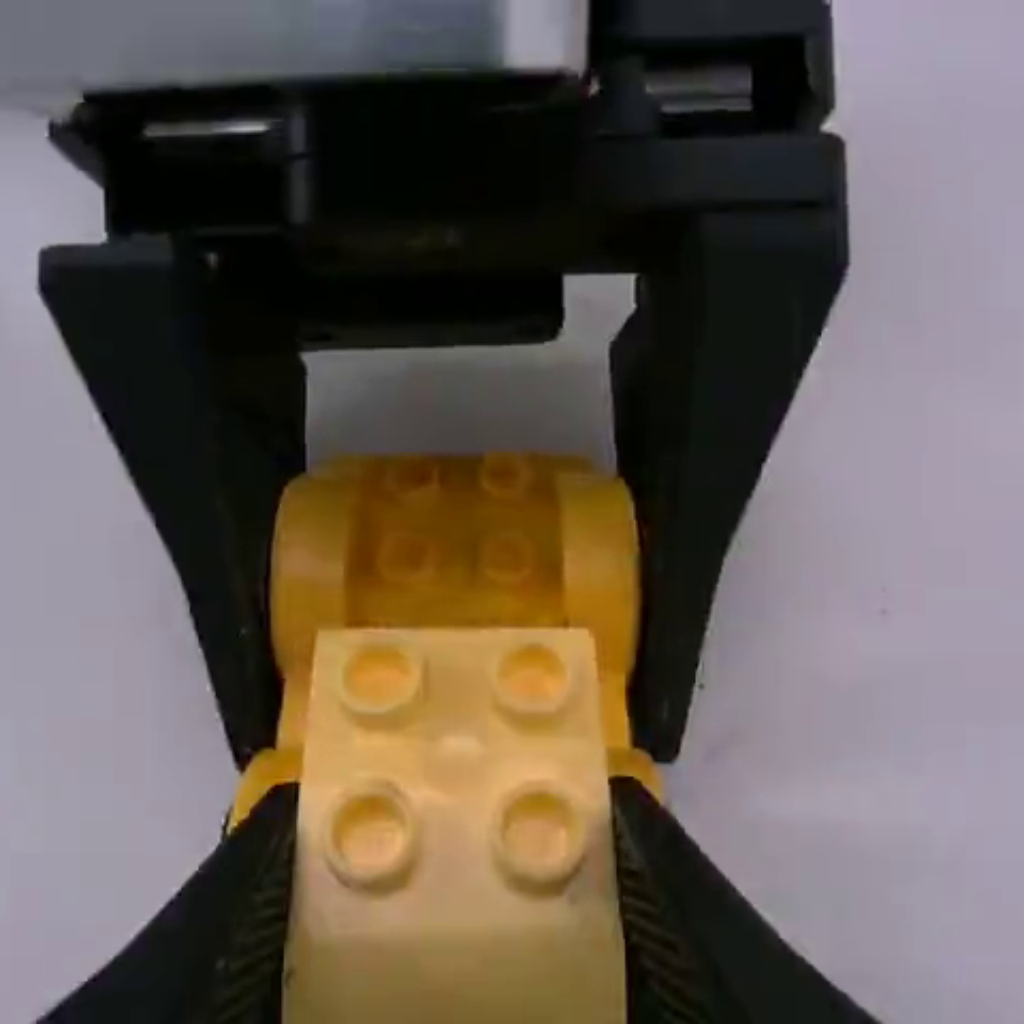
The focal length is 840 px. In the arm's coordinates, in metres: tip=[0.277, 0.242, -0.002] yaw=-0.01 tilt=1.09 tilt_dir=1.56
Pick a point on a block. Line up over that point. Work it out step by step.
Block: pixel (457, 909)
Spot straight below the gripper: (463, 828)
Offset right in the image ≈ -0.001 m
Offset up in the image ≈ -0.010 m
Image right, in the arm's axes = (cos(yaw), sin(yaw)) = (cos(-0.01), sin(-0.01)) = (1.000, -0.010)
Image up, in the arm's axes = (-sin(yaw), cos(yaw)) = (0.010, 1.000)
Move = offset right × image right + offset up × image up = -0.001 × (1.000, -0.010) + (-0.010) × (0.010, 1.000) = (-0.001, -0.010) m
Goal = tip + move = (0.277, 0.242) + (-0.001, -0.010) = (0.276, 0.232) m
Length of the move = √((-0.001)² + (-0.010)²) = 0.010 m
Lined up already (within 0.02 m)? 0.010 < 0.02, so yes
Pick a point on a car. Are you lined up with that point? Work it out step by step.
Car: pixel (461, 560)
Spot straight below the gripper: (463, 828)
Offset right in the image ≈ 0.000 m
Offset up in the image ≈ 0.043 m
Image right, in the arm's axes = (cos(yaw), sin(yaw)) = (cos(-0.01), sin(-0.01)) = (1.000, -0.010)
Image up, in the arm's axes = (-sin(yaw), cos(yaw)) = (0.010, 1.000)
Move = offset right × image right + offset up × image up = 0.000 × (1.000, -0.010) + 0.043 × (0.010, 1.000) = (0.000, 0.043) m
Goal = tip + move = (0.277, 0.242) + (0.000, 0.043) = (0.277, 0.285) m
Length of the move = √(0.000² + 0.043²) = 0.043 m
Lined up (within 0.02 m)? 0.043 ≥ 0.02, so no
